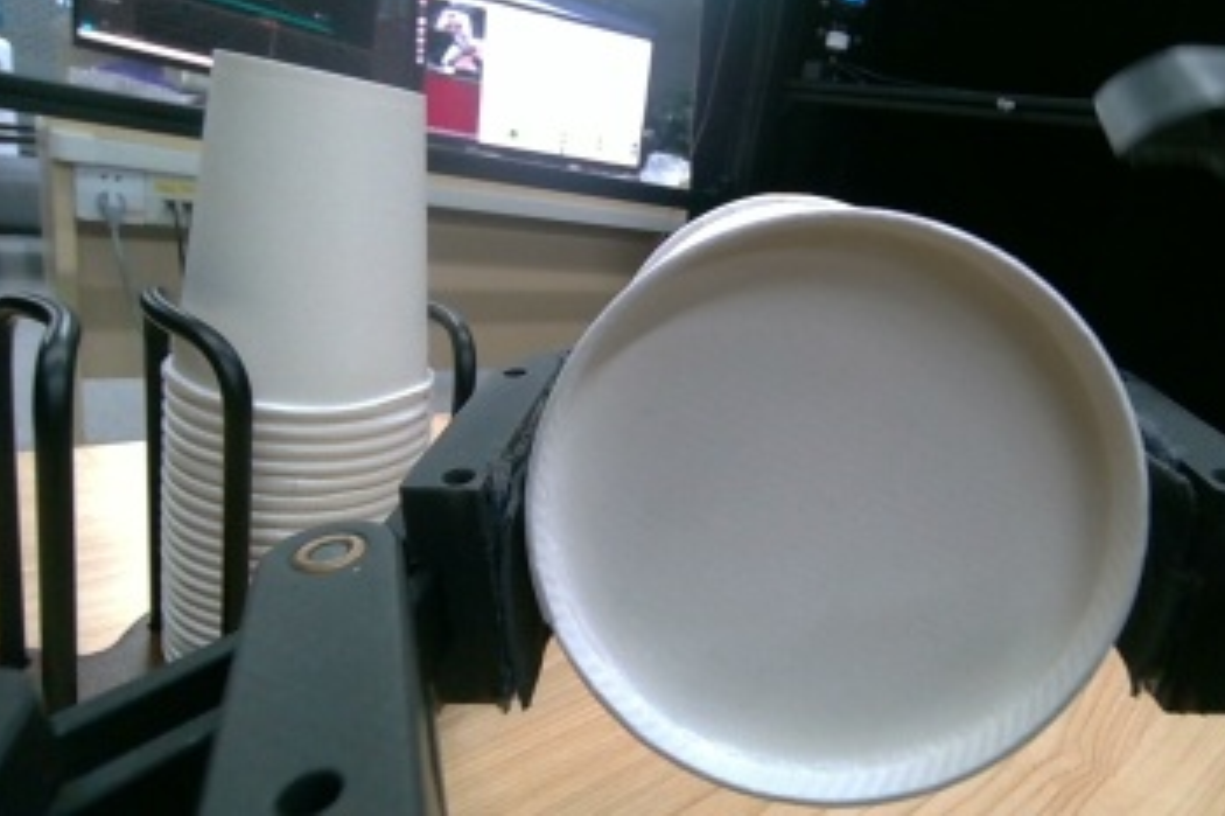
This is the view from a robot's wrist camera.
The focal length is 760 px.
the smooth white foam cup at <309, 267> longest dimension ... 9 cm
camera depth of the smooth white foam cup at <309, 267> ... 20 cm
